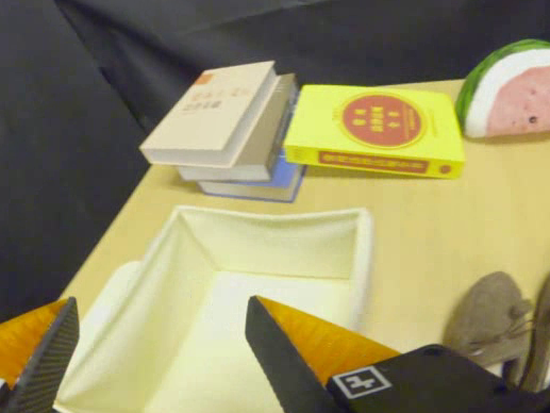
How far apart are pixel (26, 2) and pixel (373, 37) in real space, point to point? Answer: Measured point to point, pixel (26, 2) and pixel (373, 37) are 0.929 m apart.
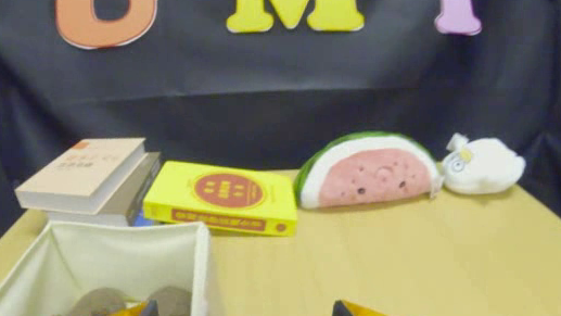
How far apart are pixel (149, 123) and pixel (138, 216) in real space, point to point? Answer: Measured point to point, pixel (149, 123) and pixel (138, 216) are 0.402 m apart.
